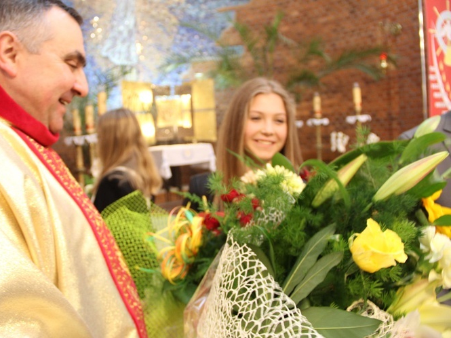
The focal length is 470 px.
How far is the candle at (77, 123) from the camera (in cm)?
563.7
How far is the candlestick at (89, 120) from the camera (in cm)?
543.8
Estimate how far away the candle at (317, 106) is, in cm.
585.9
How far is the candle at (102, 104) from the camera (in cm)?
643.0
